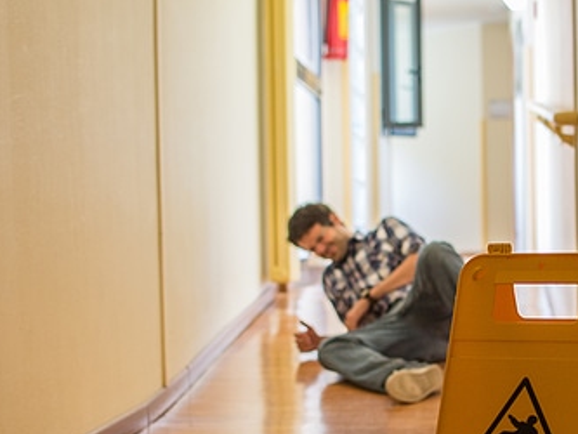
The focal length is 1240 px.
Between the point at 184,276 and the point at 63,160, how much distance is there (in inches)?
59.3

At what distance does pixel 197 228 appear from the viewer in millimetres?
4864

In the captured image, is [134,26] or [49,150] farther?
[134,26]

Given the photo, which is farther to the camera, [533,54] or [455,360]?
[533,54]

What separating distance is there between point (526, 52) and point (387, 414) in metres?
6.01

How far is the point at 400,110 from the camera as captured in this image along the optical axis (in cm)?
1275

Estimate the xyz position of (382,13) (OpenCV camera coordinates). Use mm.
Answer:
(935, -2011, 12394)

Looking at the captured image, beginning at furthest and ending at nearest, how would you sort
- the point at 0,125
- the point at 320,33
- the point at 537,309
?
the point at 320,33
the point at 537,309
the point at 0,125

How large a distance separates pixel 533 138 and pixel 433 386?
3.66m

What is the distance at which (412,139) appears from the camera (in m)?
16.7

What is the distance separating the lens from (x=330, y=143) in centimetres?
1002

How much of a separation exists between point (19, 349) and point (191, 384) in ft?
5.67

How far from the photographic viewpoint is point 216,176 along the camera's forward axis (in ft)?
17.8

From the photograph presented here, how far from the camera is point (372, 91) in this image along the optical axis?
12496 millimetres

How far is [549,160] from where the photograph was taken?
5.75m

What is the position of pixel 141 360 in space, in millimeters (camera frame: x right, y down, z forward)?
(-437, 428, 3741)

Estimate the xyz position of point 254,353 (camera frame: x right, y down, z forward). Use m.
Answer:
(-0.15, 0.58, 5.33)

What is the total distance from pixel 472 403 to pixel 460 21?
617 inches

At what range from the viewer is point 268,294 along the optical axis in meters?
7.37

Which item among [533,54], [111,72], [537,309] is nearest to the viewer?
[111,72]

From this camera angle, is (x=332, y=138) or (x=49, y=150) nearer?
(x=49, y=150)

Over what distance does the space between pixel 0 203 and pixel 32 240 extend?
0.65 ft

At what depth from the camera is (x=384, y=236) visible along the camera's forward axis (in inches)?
191
